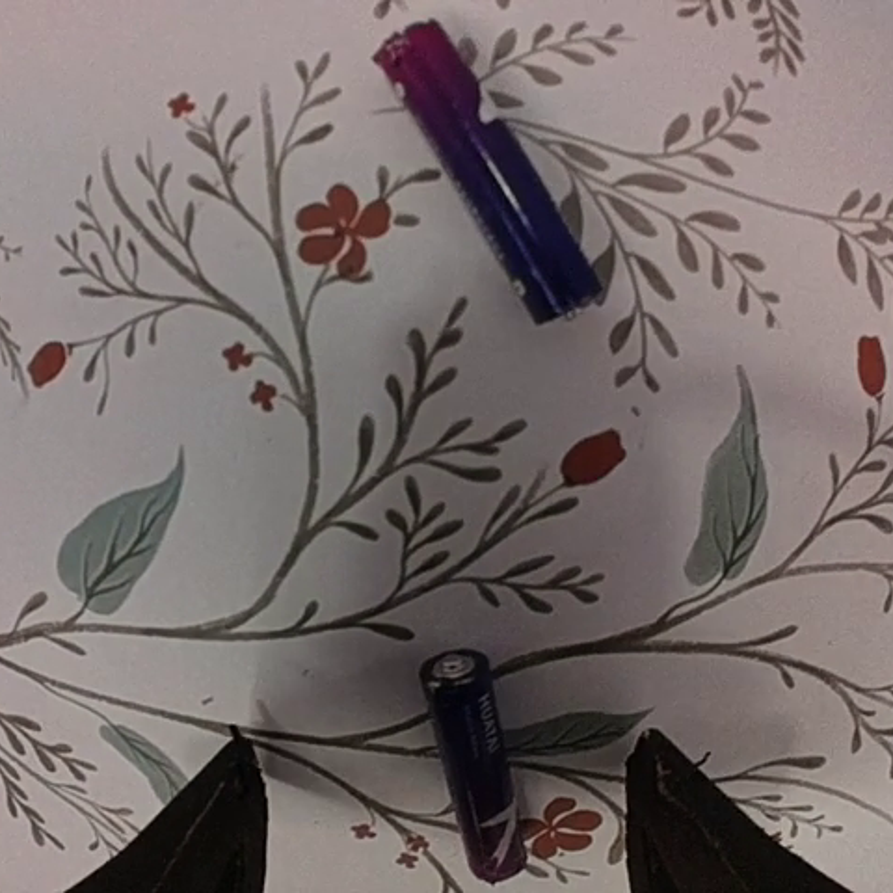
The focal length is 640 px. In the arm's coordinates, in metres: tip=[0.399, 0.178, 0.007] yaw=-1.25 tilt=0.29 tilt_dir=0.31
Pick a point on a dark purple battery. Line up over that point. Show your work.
Dark purple battery: pixel (456, 678)
Spot straight below the gripper: (444, 767)
Gap right in the picture ≈ 0.002 m
Gap up in the picture ≈ 0.021 m
Picture right, in the arm's axes = (cos(yaw), sin(yaw)) = (cos(-1.25), sin(-1.25)) = (0.315, -0.949)
Picture up, in the arm's axes = (-sin(yaw), cos(yaw)) = (0.949, 0.315)
Move = gap right × picture right + gap up × picture up = 0.002 × (0.315, -0.949) + 0.021 × (0.949, 0.315) = (0.021, 0.005) m
Target = tip + move = (0.399, 0.178) + (0.021, 0.005) = (0.420, 0.183) m
Length of the move = √(0.021² + 0.005²) = 0.022 m
Lined up before the move (within 0.02 m)? 0.022 ≥ 0.02, so no
